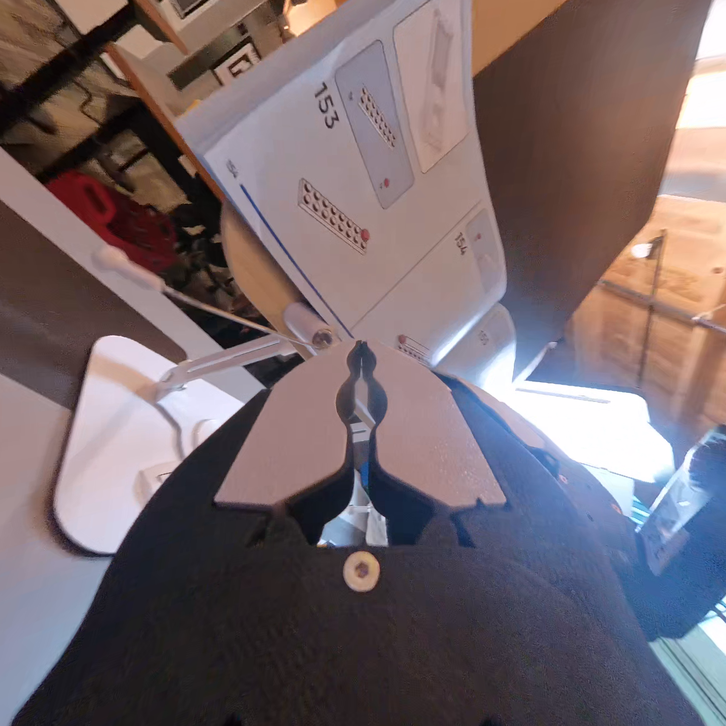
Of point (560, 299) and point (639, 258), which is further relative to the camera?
point (639, 258)

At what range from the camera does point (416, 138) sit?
0.448 feet

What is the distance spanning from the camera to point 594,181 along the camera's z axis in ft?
0.822

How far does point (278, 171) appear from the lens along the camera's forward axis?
4.35 inches

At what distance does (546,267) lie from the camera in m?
0.263

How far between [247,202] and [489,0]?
15.2 cm

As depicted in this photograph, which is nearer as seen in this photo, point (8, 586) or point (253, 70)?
point (253, 70)

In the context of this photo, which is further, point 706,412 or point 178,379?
point 706,412

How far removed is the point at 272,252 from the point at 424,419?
0.299 feet

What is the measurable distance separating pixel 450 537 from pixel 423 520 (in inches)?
0.40

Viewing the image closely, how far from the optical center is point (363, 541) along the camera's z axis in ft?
1.561

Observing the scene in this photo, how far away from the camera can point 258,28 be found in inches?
170.05

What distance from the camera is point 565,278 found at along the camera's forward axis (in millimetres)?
293

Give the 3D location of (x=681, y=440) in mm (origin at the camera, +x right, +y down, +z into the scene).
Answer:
(3885, 943, 3714)

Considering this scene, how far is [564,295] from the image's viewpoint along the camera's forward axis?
310 mm

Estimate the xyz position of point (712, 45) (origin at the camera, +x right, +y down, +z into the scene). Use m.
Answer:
(1.530, -1.391, 1.333)

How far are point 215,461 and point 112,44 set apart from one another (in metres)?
1.483

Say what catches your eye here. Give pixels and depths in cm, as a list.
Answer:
- white book stand (118, 440): 20.0 cm
- open instruction booklet (353, 204): 13.3 cm
- dark wall panel (581, 157): 22.6 cm
